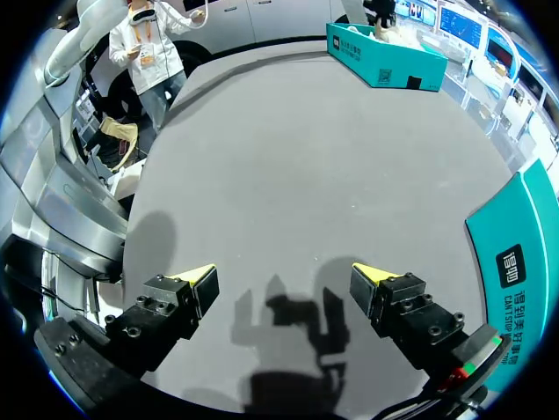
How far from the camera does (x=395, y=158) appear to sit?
0.266m

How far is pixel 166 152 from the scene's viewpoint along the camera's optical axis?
0.370 meters

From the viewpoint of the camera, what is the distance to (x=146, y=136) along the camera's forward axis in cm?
177.7

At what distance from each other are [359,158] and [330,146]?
0.052 m

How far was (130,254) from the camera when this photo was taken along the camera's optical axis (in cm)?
26.2

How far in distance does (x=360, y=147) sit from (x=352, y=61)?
0.376m

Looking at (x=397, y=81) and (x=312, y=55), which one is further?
(x=312, y=55)

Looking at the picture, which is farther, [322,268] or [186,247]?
[186,247]

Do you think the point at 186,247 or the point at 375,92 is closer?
the point at 186,247

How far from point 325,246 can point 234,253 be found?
0.119 metres

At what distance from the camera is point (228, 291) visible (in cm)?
21.7

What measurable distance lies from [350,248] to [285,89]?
0.414 metres

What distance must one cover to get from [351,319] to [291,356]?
83mm

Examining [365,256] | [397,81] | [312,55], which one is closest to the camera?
[365,256]

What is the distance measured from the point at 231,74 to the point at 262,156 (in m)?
0.478

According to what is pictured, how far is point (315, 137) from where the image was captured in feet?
1.021

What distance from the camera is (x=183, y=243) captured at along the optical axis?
10.13 inches

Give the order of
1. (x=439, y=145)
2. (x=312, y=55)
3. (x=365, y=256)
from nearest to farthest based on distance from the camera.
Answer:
(x=365, y=256)
(x=439, y=145)
(x=312, y=55)

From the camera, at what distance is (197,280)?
83mm

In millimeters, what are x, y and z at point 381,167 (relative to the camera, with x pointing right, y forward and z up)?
(163, 262, 66)

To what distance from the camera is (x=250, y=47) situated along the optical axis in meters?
1.748

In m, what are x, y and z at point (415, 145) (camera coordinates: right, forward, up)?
(0.259, 0.271, 0.120)

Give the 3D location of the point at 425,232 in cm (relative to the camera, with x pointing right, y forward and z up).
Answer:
(20.7, 20.4, -3.4)
